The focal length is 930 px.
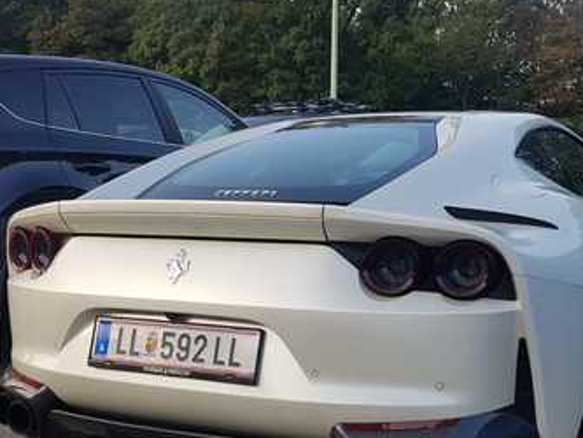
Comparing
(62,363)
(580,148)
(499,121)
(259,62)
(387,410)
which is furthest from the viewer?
(259,62)

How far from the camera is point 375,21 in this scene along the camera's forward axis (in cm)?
3425

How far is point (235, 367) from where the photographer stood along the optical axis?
2.45 meters

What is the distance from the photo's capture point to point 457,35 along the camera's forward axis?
4390 centimetres

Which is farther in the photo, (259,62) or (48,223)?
(259,62)

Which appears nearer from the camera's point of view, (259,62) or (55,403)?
(55,403)

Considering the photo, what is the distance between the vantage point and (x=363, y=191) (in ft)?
8.44

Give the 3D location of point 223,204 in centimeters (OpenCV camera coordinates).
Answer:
(-19, -4, 255)

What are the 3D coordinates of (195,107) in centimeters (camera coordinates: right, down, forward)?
(-64, -74, 627)

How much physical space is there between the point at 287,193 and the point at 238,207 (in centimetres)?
17

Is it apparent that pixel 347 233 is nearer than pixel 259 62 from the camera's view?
Yes

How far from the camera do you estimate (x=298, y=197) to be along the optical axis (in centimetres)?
258

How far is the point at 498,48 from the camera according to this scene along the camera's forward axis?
44916 millimetres

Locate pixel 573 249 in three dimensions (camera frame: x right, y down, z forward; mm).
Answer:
(845, 92, 2762)

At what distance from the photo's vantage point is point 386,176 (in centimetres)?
271

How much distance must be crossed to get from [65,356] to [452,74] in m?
41.1

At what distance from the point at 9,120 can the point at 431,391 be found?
10.5 feet

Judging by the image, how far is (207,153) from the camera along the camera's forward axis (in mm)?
3436

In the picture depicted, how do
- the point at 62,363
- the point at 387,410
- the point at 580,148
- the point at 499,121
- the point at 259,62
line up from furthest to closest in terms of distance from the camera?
the point at 259,62 > the point at 580,148 > the point at 499,121 > the point at 62,363 > the point at 387,410

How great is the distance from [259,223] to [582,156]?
6.81ft

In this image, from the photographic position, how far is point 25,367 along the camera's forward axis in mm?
2894

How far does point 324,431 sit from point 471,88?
140 feet

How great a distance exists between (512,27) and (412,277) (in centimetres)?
4642
